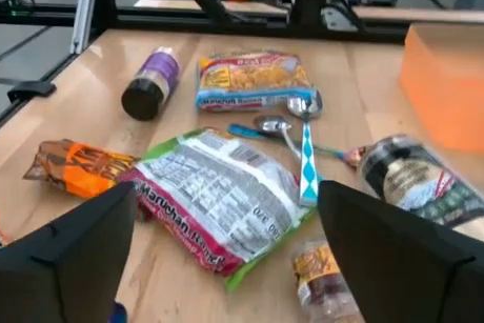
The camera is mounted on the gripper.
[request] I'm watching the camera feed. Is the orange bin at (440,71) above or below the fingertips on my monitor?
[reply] Above.
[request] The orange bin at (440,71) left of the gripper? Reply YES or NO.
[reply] NO.
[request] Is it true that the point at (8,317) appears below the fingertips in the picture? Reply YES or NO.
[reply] YES.
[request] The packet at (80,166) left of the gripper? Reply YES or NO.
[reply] YES.
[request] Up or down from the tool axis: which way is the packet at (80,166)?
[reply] Down.
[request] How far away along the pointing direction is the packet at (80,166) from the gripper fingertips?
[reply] 7.1 inches.
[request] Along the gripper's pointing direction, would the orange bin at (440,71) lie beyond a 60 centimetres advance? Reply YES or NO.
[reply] NO.
